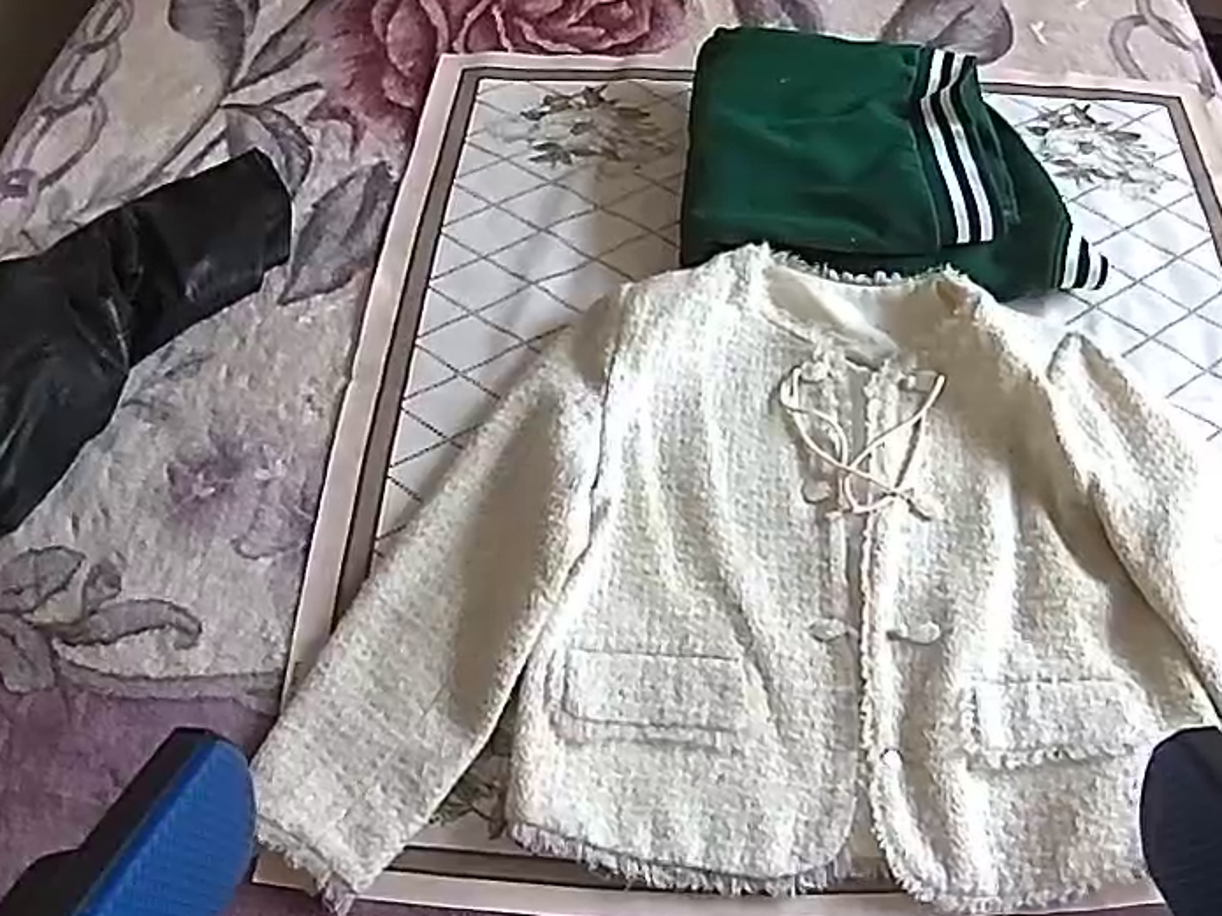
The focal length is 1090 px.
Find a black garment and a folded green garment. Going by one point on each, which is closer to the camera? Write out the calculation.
Black garment: at (88, 352), depth ≈ 84.7 cm
Folded green garment: at (844, 176), depth ≈ 95.6 cm
Comparison: 84.7 < 95.6
Closer to the camera: black garment
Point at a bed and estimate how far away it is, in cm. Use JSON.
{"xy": [18, 756], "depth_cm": 73.5}
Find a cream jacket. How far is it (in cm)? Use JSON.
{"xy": [827, 563], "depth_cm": 82.4}
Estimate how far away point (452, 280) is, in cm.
97.6
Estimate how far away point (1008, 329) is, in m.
0.92
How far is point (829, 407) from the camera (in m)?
0.90
